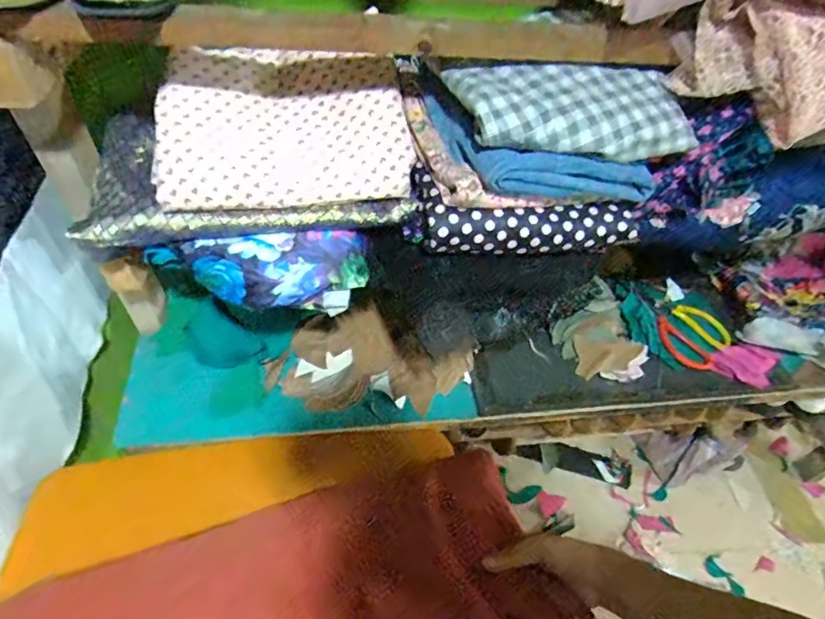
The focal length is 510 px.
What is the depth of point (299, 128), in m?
0.49
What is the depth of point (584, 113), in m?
0.47
